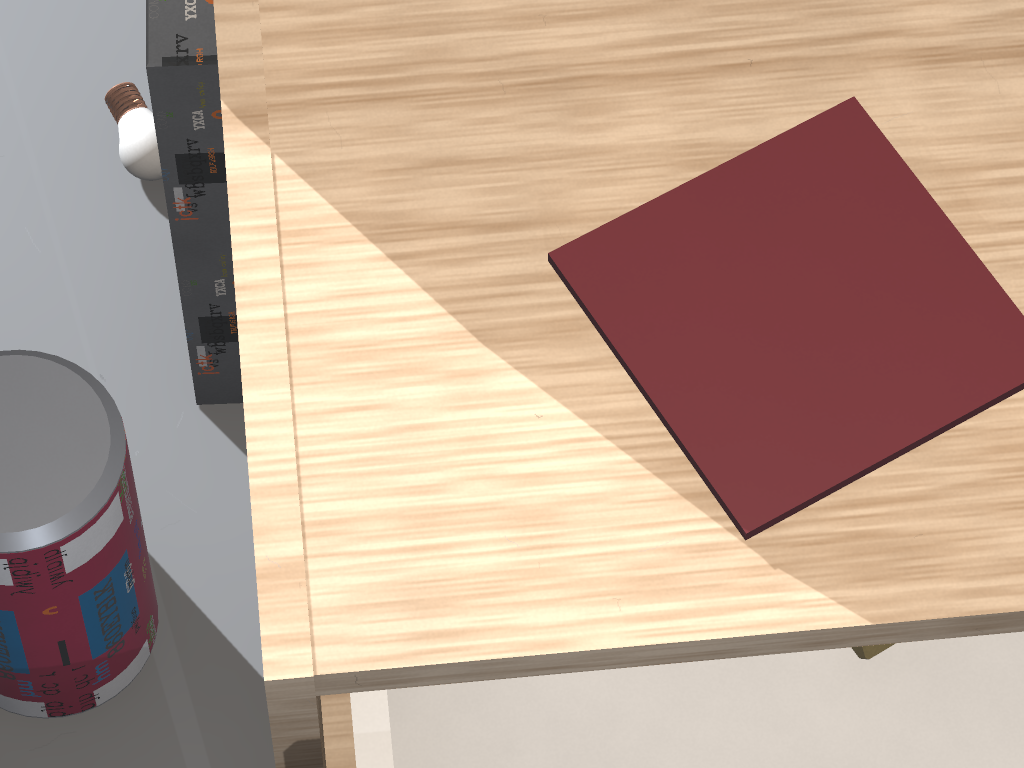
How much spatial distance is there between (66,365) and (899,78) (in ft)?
1.062

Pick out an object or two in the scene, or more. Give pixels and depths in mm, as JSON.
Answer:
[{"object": "tile", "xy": [799, 315], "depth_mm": 811}]

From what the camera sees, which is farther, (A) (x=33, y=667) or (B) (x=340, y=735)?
(A) (x=33, y=667)

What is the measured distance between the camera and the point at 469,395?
80.5 centimetres

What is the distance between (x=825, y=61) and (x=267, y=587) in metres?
0.182

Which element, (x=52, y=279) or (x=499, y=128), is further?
(x=52, y=279)

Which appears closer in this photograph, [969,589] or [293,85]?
[969,589]

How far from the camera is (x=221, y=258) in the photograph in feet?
3.706

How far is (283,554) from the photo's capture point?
0.786 meters

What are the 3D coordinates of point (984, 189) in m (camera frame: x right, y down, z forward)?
(0.106, -0.043, 0.831)

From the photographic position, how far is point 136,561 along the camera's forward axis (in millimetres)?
1110

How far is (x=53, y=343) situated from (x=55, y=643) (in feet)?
0.482

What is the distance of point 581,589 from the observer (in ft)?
2.567

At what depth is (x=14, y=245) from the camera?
1.239m

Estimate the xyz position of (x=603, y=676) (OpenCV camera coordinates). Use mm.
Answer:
(22, 70, 895)

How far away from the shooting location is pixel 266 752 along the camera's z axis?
1.149 metres

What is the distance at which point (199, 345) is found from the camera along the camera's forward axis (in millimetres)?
1175

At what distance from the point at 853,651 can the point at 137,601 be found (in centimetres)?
29.9
